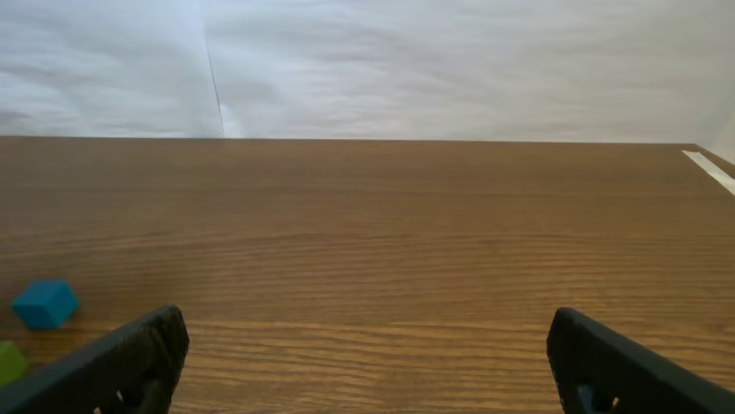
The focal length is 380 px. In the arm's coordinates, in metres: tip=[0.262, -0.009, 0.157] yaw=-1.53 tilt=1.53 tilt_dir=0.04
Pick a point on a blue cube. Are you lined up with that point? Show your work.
Blue cube: at (47, 304)
Where the gripper would land if it went straight down: below the image
Error right in the image ≈ -0.252 m
Error up in the image ≈ 0.141 m
Image right, in the arm's axes = (cos(yaw), sin(yaw)) = (cos(-1.53), sin(-1.53)) = (0.041, -0.999)
Image up, in the arm's axes = (-sin(yaw), cos(yaw)) = (0.999, 0.041)
Move = error right × image right + error up × image up = -0.252 × (0.041, -0.999) + 0.141 × (0.999, 0.041) = (0.131, 0.258) m
New position = tip + move = (0.262, -0.009) + (0.131, 0.258) = (0.393, 0.249) m
Distance to move = √(0.131² + 0.258²) = 0.289 m
Lined up (within 0.02 m)? 0.289 ≥ 0.02, so no
